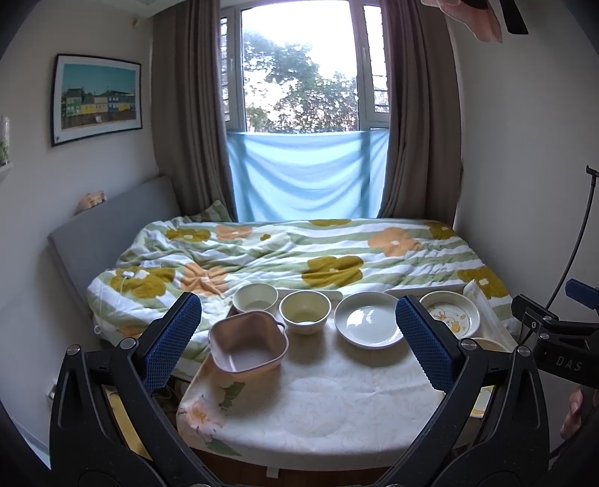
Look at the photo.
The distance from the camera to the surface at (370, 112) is 1.4 meters.
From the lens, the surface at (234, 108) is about 1.5 meters away.
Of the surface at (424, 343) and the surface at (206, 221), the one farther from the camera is the surface at (206, 221).
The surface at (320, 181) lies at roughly 1.6 meters from the camera.
